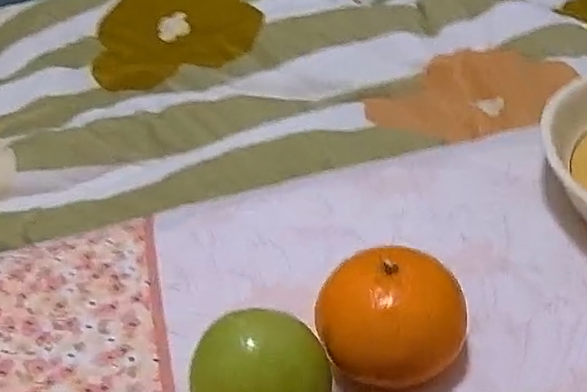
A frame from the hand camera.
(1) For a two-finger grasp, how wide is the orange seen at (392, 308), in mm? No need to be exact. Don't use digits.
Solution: Fifty-eight millimetres
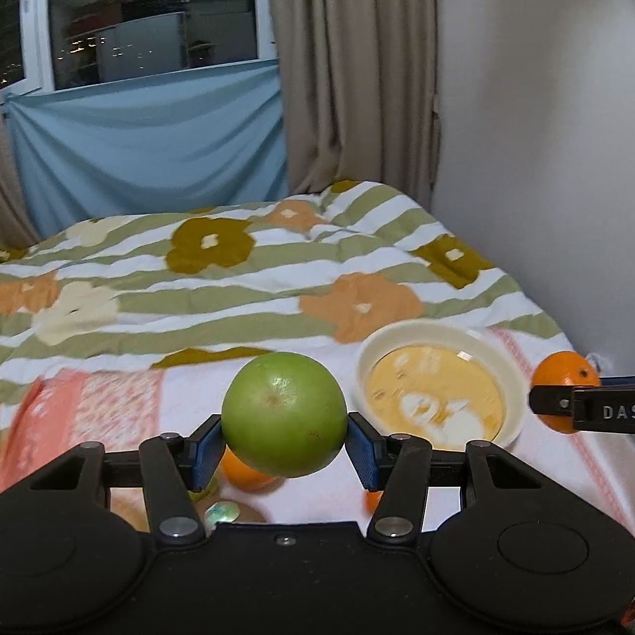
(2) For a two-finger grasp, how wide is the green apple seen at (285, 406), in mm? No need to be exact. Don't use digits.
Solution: Forty-seven millimetres
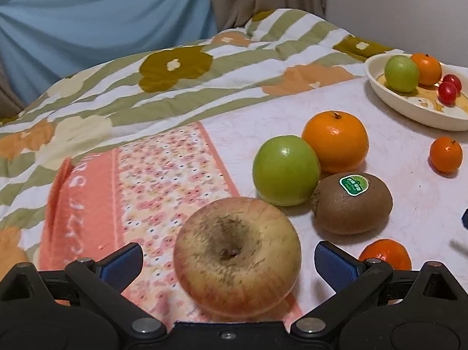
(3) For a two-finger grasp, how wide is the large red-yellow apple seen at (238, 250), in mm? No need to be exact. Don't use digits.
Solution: Sixty-eight millimetres
